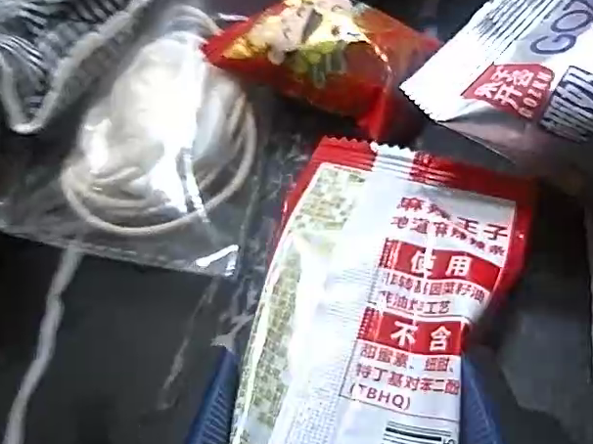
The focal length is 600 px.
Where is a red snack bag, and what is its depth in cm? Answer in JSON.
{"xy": [323, 47], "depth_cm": 17.5}
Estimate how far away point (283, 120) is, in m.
0.20
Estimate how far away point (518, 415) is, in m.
0.09
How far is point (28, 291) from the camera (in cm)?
17.0
